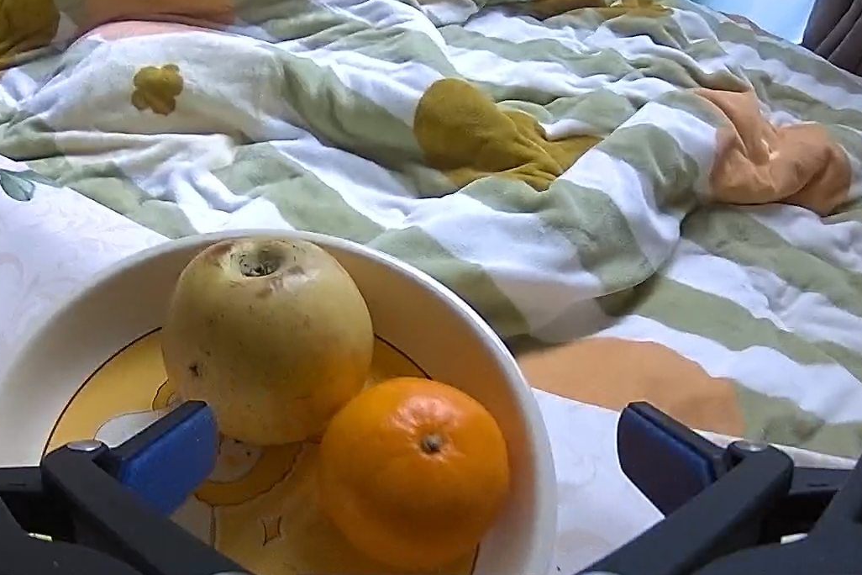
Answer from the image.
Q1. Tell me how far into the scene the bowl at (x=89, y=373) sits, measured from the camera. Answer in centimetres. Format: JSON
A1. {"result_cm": 22.1}

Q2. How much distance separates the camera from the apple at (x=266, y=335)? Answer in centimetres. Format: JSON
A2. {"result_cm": 18.2}

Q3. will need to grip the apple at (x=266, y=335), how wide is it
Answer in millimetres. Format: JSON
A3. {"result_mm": 69}

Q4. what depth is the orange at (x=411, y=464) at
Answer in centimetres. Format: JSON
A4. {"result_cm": 16.5}

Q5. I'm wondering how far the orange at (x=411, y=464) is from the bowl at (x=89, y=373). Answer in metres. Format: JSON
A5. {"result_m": 0.139}

